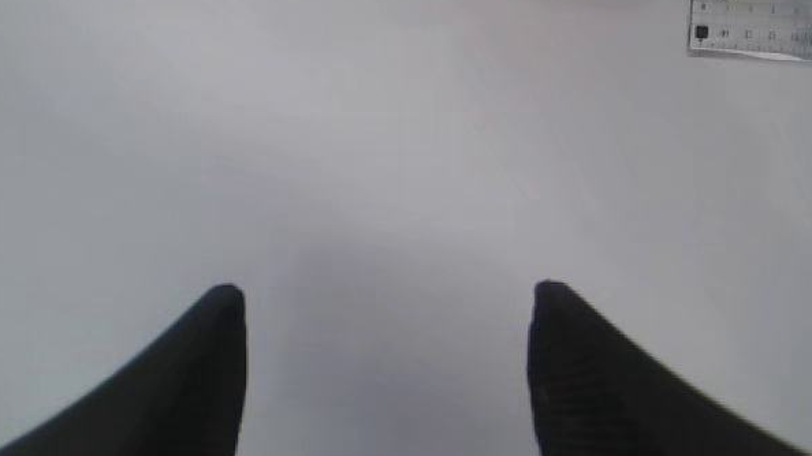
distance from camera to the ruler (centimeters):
28.5
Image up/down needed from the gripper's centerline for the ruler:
up
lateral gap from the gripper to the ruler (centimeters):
right 14.6
